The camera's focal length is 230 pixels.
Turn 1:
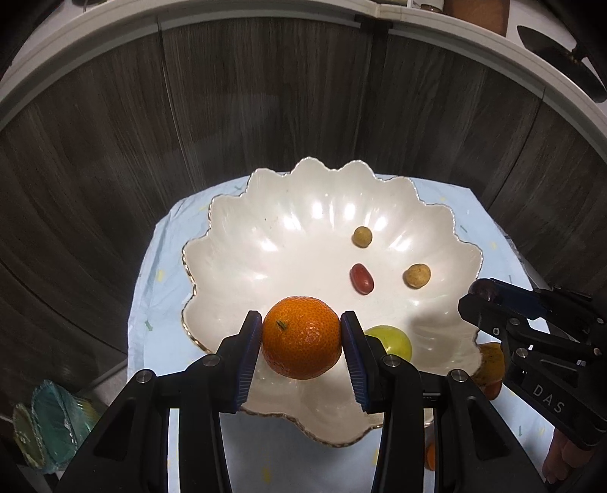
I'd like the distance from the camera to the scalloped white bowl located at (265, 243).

0.250 metres

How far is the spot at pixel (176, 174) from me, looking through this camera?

0.324 metres

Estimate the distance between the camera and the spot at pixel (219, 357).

0.076 metres

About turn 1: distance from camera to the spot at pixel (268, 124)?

0.374 metres

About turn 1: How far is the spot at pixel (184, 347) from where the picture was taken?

0.190 metres

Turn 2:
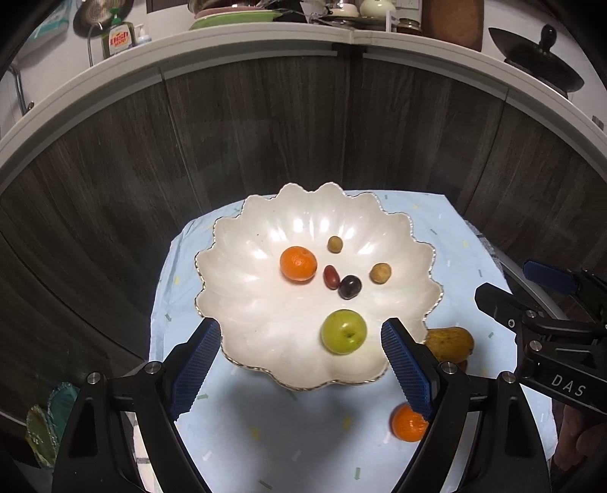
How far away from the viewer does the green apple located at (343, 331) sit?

0.217 metres

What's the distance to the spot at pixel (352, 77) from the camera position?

0.451 metres

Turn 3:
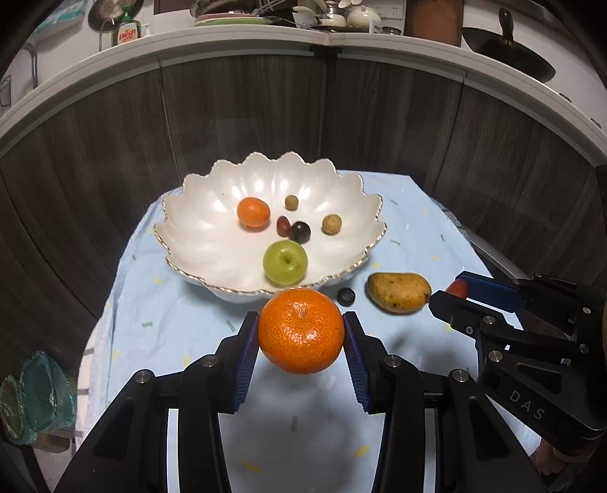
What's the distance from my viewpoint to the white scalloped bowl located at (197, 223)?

0.304 metres

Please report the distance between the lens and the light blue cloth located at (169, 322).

0.222 metres

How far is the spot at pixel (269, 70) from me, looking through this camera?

0.414 metres

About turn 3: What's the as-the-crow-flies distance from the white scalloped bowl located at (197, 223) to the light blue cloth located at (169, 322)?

0.145 metres

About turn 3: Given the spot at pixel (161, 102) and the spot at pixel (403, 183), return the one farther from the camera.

the spot at pixel (403, 183)

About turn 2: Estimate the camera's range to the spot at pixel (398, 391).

0.213 metres

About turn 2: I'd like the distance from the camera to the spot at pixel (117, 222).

0.325 metres

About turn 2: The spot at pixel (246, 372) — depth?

0.233 metres

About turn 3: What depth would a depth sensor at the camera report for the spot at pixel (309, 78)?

0.492 metres

